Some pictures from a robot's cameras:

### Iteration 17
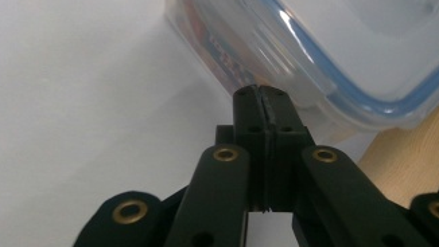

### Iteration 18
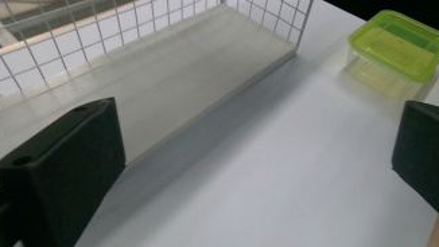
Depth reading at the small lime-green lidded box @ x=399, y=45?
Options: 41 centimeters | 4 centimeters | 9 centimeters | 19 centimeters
41 centimeters
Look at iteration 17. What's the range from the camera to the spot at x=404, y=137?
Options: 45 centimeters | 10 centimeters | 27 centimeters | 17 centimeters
17 centimeters
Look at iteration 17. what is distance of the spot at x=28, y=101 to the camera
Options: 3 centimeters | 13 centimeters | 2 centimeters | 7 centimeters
13 centimeters
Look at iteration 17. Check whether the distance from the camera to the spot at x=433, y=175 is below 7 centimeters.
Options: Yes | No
No
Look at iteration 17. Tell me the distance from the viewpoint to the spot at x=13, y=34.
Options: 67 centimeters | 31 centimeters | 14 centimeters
14 centimeters
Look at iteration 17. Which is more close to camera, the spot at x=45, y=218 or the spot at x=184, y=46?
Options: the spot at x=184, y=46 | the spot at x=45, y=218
the spot at x=45, y=218
